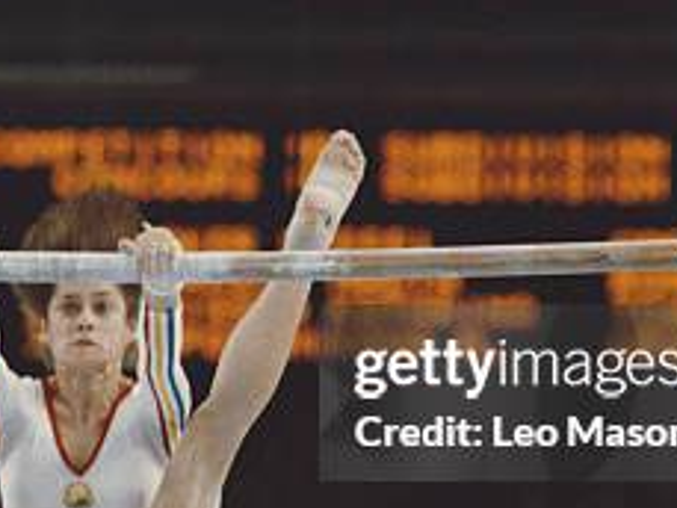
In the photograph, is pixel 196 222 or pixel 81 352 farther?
pixel 196 222

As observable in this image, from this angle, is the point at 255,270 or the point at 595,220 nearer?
the point at 255,270

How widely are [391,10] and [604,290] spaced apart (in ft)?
5.30

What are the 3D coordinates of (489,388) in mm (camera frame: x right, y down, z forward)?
(299, 266, 9811)

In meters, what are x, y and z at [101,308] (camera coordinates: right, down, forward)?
(-0.50, 0.12, 10.41)

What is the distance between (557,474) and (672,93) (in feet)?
17.0

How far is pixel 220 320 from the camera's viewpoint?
14.4m

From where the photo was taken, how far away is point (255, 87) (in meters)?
14.9

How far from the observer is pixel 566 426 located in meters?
9.74

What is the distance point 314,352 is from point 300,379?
1.25 ft

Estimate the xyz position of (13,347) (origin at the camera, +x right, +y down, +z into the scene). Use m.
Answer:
(-0.97, 0.28, 14.66)

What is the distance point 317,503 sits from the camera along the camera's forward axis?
15.4 m

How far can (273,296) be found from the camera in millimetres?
9973

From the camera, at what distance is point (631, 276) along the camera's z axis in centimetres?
1432

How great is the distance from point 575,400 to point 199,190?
4934 mm

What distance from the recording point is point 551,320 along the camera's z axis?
9.76 metres

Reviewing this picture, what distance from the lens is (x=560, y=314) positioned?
9720 mm

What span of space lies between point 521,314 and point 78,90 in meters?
5.25

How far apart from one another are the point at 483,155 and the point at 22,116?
4.59ft

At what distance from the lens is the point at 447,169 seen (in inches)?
576
